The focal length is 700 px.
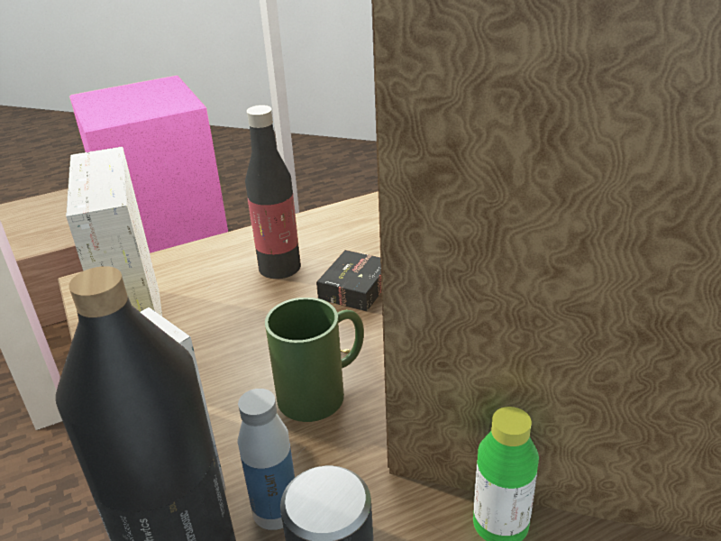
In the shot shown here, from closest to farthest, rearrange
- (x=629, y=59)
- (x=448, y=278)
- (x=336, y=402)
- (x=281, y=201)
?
(x=629, y=59) < (x=448, y=278) < (x=336, y=402) < (x=281, y=201)

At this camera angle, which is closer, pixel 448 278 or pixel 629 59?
pixel 629 59

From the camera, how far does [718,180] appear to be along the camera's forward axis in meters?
0.426

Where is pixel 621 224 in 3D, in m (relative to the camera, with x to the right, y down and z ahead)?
(0.173, -0.031, 0.460)

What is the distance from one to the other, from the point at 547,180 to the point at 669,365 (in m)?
0.173

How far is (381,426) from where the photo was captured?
28.38 inches

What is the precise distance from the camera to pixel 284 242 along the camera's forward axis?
92.7 cm

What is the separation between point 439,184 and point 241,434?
26.5 centimetres

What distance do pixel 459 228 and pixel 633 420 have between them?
0.697ft

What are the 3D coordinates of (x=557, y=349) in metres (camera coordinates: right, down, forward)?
(0.150, 0.060, 0.531)

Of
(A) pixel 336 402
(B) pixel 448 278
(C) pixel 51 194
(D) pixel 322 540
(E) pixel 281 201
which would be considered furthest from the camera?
(C) pixel 51 194

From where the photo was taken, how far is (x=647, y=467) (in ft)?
1.869

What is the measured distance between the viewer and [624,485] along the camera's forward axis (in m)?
0.588

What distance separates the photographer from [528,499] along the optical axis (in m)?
0.573

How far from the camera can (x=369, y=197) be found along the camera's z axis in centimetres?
114.3

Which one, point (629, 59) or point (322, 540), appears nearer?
point (629, 59)

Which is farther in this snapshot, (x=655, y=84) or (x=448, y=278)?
(x=448, y=278)

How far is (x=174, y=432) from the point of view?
440 millimetres

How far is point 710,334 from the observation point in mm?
485

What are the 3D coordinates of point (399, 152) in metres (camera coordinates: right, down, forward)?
(0.027, -0.081, 0.479)

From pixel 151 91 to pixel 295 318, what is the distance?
4.276 ft

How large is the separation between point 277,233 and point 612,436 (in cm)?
50.7

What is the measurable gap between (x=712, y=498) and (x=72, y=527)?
5.220ft
